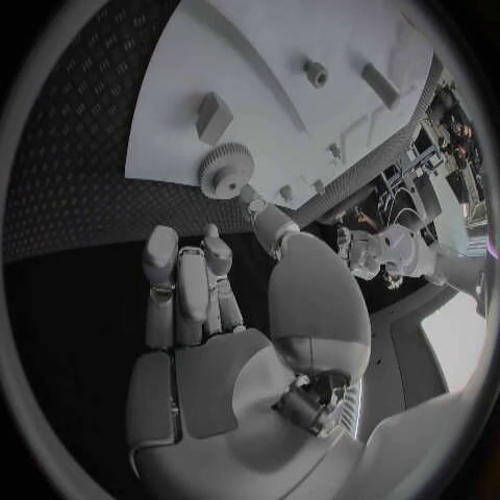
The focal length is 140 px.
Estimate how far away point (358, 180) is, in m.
0.423
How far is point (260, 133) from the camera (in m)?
0.121
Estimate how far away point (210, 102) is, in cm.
6.8
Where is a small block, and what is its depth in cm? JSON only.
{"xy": [213, 116], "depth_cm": 6.6}
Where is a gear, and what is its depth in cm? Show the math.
Position in the image: (221, 170)
Edge pixels: (203, 194), (248, 149)
Size in pixels = sqrt((248 - 203)^2 + (194 - 149)^2) = 64 px
True size: about 6.0 cm
Distance = focal length * true size / size in pixels = 140 * 6.0 / 64 = 13.1 cm
